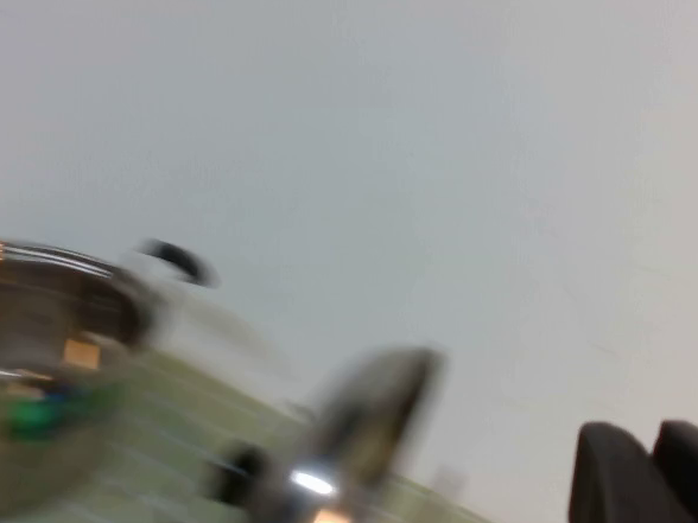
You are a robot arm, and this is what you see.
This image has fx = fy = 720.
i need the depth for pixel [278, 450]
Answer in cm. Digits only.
64.3

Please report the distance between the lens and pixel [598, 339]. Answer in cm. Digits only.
56.9

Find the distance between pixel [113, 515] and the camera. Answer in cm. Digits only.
51.9

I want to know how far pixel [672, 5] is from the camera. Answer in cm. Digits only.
47.8

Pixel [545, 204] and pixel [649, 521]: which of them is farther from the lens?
pixel [545, 204]

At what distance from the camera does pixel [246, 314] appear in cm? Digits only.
71.4

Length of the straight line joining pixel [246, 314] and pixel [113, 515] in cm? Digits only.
24.3

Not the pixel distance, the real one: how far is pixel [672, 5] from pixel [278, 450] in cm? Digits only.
46.6

